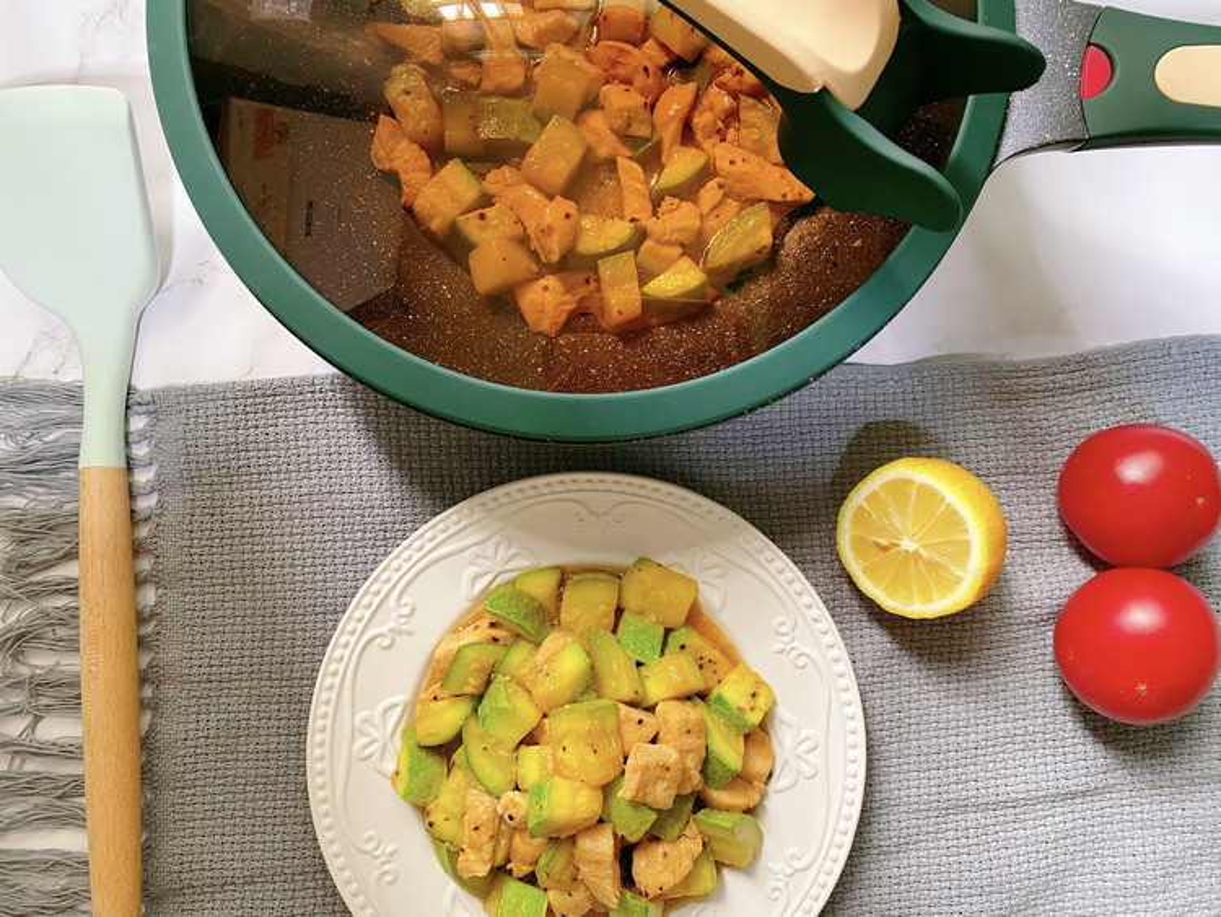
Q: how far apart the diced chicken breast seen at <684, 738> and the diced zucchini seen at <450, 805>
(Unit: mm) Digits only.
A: 85
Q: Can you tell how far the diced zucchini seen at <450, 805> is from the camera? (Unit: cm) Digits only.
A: 53.3
